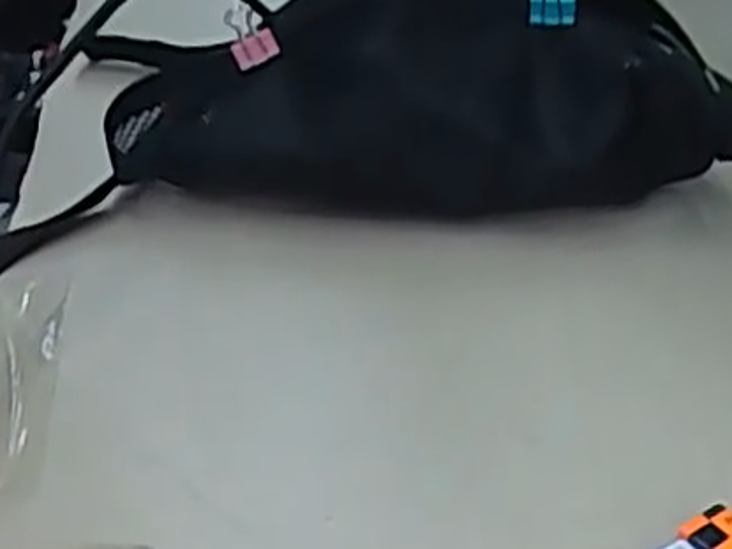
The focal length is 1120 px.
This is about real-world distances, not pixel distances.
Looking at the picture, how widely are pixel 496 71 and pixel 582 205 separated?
0.076 meters

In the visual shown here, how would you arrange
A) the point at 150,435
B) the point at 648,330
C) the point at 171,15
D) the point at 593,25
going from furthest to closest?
the point at 171,15 → the point at 593,25 → the point at 648,330 → the point at 150,435

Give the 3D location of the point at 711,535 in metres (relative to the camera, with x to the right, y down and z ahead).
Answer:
(0.110, 0.083, 0.352)

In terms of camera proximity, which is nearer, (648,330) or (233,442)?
(233,442)

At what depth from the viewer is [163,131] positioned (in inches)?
20.69

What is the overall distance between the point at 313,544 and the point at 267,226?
7.60 inches

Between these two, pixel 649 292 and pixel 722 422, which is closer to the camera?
pixel 722 422

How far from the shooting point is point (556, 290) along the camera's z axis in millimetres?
486

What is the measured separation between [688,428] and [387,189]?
0.582 ft

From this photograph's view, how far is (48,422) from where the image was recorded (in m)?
0.412

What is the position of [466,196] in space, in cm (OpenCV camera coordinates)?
(4.6, -3.5, 51.0)

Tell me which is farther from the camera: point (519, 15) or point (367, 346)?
point (519, 15)

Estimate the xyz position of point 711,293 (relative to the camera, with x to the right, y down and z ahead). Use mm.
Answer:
(146, 8, 469)

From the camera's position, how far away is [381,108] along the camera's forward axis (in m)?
0.486

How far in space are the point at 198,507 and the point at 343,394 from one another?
6.9 cm

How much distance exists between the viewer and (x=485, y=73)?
1.636 feet

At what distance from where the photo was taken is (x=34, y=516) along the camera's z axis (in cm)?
37.6

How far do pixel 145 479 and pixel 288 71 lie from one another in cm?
20.1

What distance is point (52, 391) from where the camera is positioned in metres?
0.427

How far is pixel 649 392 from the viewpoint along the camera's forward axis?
42.3 cm

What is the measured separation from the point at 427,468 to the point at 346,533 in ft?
0.127

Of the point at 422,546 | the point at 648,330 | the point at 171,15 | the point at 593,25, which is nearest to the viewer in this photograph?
the point at 422,546

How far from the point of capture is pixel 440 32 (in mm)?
492
